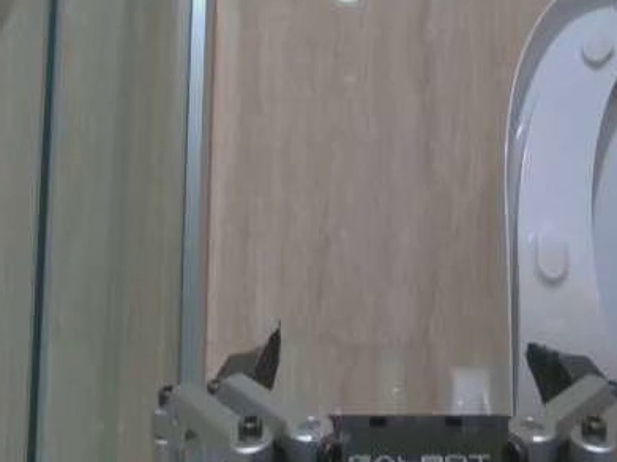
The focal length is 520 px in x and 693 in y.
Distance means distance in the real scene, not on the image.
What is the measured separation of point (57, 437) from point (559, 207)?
1.581ft

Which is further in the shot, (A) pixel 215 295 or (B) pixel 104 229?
(A) pixel 215 295

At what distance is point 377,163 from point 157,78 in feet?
1.044

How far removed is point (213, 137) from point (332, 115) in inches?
7.02

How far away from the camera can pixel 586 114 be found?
1.674ft

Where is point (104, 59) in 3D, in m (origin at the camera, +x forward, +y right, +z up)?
(0.530, -0.198, 0.128)

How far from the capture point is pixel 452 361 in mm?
731

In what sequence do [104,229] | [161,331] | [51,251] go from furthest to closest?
[161,331] → [104,229] → [51,251]

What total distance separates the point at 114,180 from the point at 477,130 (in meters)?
0.507

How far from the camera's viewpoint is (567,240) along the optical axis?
1.546 ft

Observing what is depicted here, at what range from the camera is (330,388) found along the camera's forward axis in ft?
2.430

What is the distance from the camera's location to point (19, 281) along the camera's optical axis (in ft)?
1.336

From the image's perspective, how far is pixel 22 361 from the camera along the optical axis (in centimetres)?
41.5

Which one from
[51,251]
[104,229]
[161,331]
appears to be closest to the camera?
[51,251]

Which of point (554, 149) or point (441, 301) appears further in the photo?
point (441, 301)

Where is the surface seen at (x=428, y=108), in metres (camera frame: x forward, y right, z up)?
(0.775, 0.184, 0.144)

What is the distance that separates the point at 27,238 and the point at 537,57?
501mm

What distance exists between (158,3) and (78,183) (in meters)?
0.296

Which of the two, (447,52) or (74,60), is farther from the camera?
(447,52)

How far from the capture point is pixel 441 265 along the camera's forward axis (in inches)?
29.37

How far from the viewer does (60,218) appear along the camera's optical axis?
0.449 metres

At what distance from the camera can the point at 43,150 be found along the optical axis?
41.9 centimetres

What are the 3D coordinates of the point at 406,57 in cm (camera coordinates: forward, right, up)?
(78.9, 15.2, 20.6)
